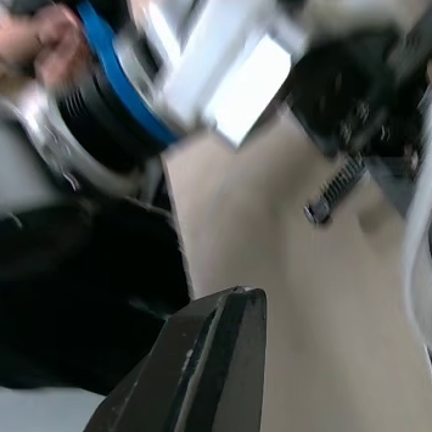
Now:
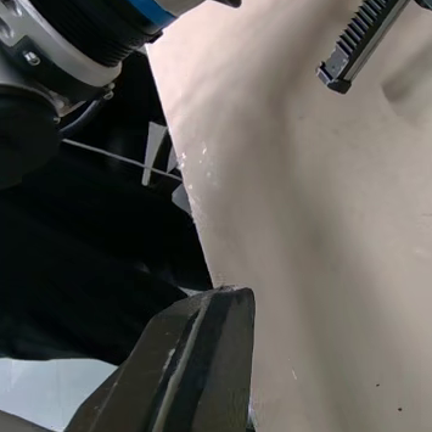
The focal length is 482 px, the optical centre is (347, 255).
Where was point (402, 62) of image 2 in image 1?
[374, 201]
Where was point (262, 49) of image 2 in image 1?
[263, 158]
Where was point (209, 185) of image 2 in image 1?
[213, 269]
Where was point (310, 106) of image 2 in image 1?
[301, 220]
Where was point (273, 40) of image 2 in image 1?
[272, 152]
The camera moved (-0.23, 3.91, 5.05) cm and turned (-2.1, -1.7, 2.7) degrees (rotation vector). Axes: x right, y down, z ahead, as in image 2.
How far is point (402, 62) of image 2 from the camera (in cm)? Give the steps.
Same point in image 1: (374, 201)
Lens distortion: small
Without the rotation = (374, 201) rotated by (2.1, 1.7, -2.7) degrees = (386, 181)
Shift in y = 181 - 62 = 119 px
Pixels from centre = 181 - 255 = -74 px
Depth = (focal length · move down - pixels from centre · move ahead) / shift = (482 · 3.91 - (-74) · 5.05) / 119 = (1884.62 - (-373.7)) / 119 = 2258.32 / 119 = 19.0 cm
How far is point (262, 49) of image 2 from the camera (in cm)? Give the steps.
Same point in image 1: (263, 158)
Lens distortion: small
Without the rotation = (263, 158) rotated by (2.1, 1.7, -2.7) degrees = (272, 144)
Shift in y = 144 - 49 = 95 px
Pixels from centre = 144 - 255 = -111 px
Depth = (focal length · move down - pixels from centre · move ahead) / shift = (482 · 3.91 - (-111) · 5.05) / 95 = (1884.62 - (-560.55)) / 95 = 2445.17 / 95 = 25.7 cm
